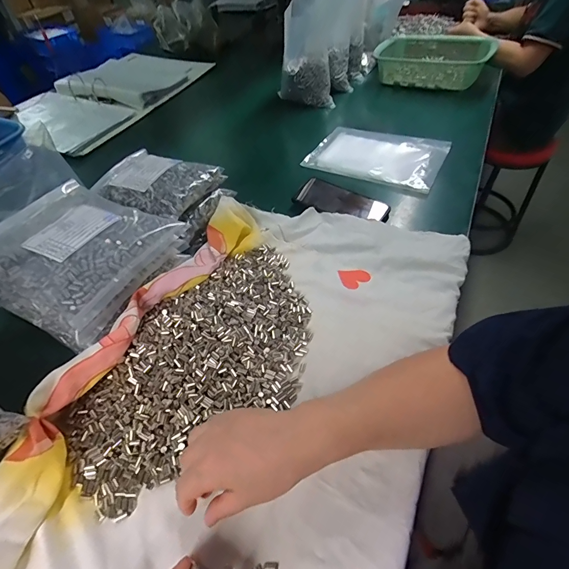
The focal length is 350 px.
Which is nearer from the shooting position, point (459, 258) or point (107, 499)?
point (107, 499)

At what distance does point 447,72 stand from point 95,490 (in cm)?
109.8

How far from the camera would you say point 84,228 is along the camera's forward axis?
0.44 metres

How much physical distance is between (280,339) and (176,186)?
0.28 metres

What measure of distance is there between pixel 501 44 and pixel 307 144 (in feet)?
1.84

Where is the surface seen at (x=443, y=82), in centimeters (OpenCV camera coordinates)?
(42.1, -53.4, 91.4)

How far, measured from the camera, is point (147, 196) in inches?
20.07

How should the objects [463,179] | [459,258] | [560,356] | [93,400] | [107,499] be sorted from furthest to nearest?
[463,179]
[459,258]
[93,400]
[107,499]
[560,356]

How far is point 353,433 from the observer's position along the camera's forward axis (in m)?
0.28

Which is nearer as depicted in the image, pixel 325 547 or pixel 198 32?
pixel 325 547

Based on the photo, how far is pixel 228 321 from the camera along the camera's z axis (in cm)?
44.0

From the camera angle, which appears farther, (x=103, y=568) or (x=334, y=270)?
(x=334, y=270)

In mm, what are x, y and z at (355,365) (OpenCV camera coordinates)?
(87, 98, 420)

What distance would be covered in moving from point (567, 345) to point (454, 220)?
0.38 metres

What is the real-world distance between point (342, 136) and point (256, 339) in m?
0.57

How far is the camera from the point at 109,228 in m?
0.45

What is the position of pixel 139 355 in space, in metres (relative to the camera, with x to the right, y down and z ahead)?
(-0.168, 0.083, 0.400)

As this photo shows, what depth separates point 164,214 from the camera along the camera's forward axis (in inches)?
19.52

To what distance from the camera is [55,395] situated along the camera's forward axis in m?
0.36

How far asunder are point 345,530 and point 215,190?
1.622ft

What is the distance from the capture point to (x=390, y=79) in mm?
984

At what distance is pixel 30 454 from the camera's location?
321 millimetres

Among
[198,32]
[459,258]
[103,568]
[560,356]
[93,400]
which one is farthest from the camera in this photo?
[198,32]
